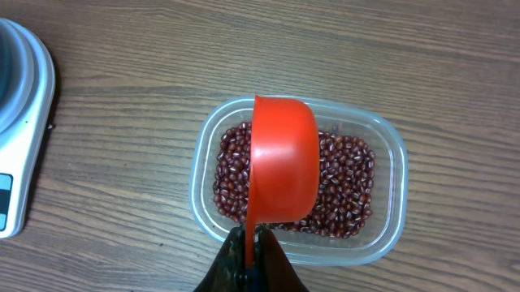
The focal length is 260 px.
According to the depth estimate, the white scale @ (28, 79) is 10 inches from the camera.
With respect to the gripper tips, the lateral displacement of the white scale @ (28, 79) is 9 inches to the left.
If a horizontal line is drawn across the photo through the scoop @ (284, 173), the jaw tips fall below it.
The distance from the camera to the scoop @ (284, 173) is 4 inches.
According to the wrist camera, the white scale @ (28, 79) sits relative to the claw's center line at 1 inch up.
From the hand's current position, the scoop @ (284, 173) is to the right.
